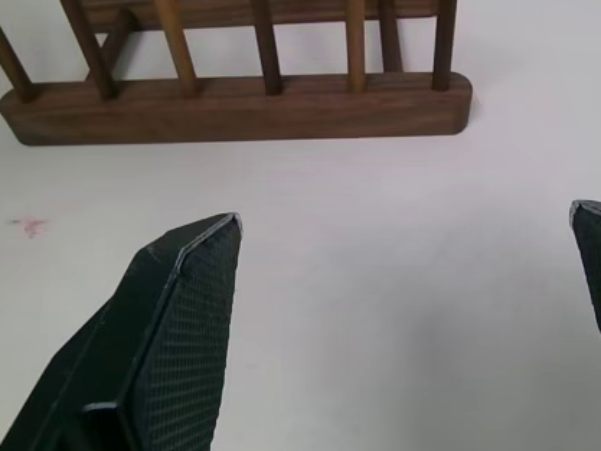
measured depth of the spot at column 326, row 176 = 23.6 cm.
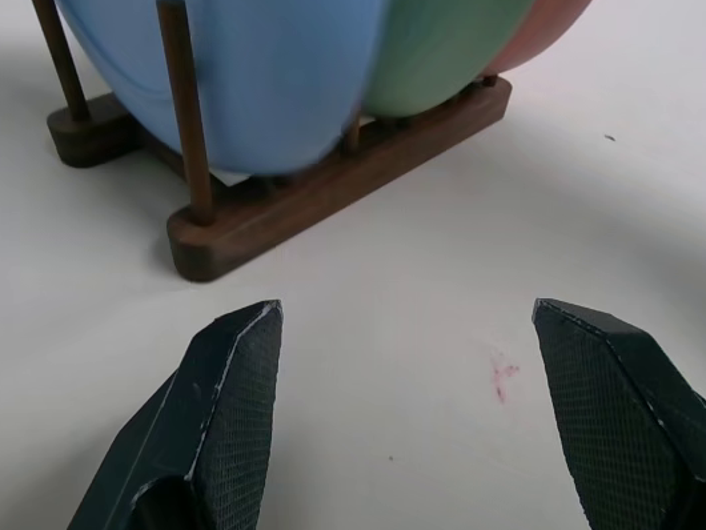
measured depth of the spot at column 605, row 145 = 30.0 cm.
